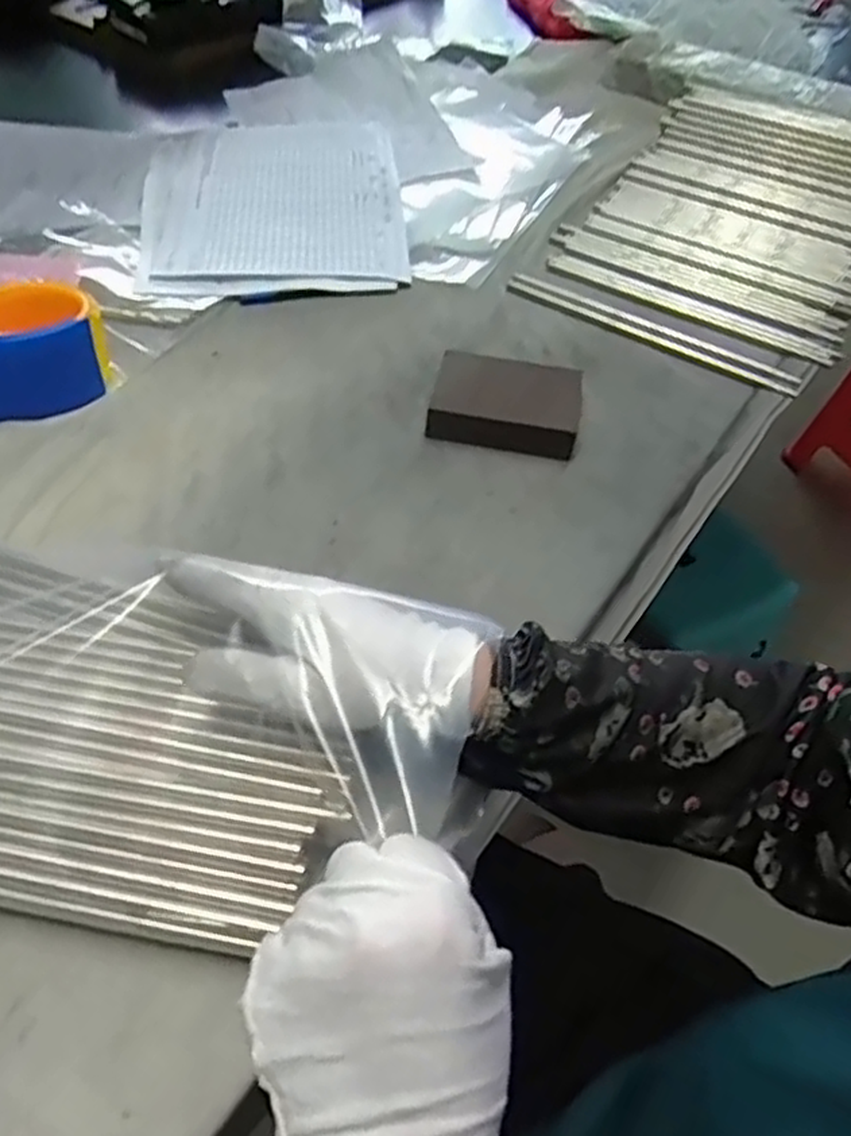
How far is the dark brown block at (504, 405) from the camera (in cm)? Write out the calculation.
Endpoints: (432, 393), (581, 417)
Physical span ≈ 10.1 cm
Span in pixels = √((581 - 432)² + (417 - 393)²) = 151 px
Focal length ≈ 800 px
Distance = focal length · physical span / span in pixels = 800 · 10.1 / 151 = 53.5 cm
